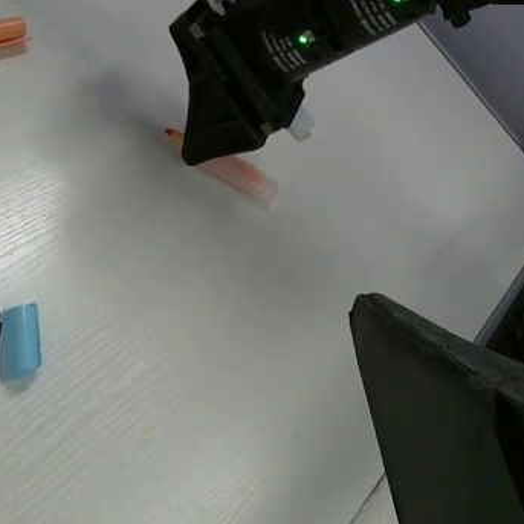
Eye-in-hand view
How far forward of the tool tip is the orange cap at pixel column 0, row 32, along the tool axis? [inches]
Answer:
11.8 inches
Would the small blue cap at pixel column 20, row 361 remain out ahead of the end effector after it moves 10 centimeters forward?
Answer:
no
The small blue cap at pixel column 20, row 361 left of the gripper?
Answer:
yes
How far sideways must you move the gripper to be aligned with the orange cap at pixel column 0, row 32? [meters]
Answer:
left 0.133 meters
